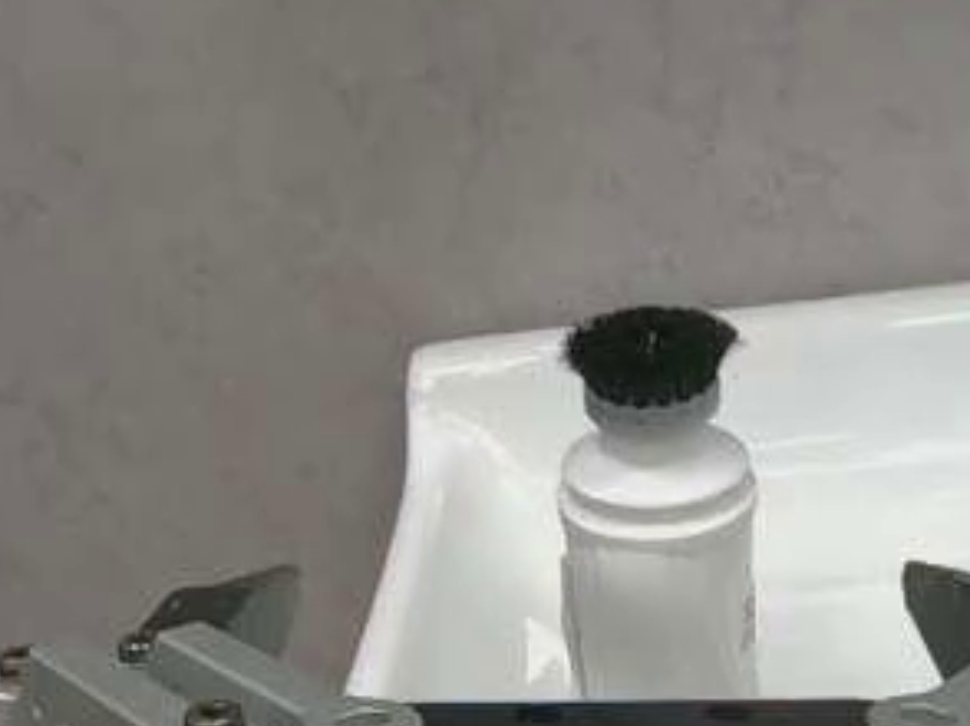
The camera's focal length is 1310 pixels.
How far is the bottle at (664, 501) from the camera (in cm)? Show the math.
True size ≈ 3.8 cm
Endpoints: (559, 501), (757, 501)
Size in the image = 757 − 559 = 198 px
Distance = focal length × true size ÷ size in the image = 1310 × 3.8 ÷ 198 = 25.1 cm
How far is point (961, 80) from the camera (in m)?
0.444
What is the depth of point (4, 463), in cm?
51.3
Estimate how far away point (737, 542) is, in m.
0.248
